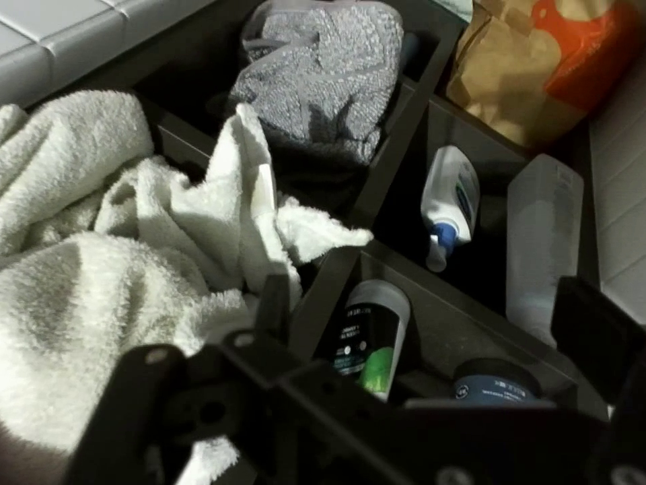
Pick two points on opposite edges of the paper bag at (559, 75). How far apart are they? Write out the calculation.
Actual size: about 21.3 cm
Edges: (451, 75), (622, 75)
Size in pixels = 622 - 451 = 171 px
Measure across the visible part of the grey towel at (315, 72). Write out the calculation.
Actual size: about 15.6 cm
Edges: (247, 58), (393, 89)
Size in pixels = sqrt((393 - 247)^2 + (89 - 58)^2) = 149 px
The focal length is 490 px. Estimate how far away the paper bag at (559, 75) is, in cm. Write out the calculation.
Depth = focal length * actual size / size in pixels = 490 * 21.3 / 171 = 61.0 cm
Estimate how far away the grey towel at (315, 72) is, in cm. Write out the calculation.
Depth = focal length * actual size / size in pixels = 490 * 15.6 / 149 = 51.3 cm
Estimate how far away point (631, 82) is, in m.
0.652
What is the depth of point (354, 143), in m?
0.537
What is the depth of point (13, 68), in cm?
29.2
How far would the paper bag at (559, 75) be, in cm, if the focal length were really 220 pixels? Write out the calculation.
Depth = focal length * actual size / size in pixels = 220 * 21.3 / 171 = 27.4 cm
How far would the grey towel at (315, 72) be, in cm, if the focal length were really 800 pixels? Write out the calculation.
Depth = focal length * actual size / size in pixels = 800 * 15.6 / 149 = 83.8 cm
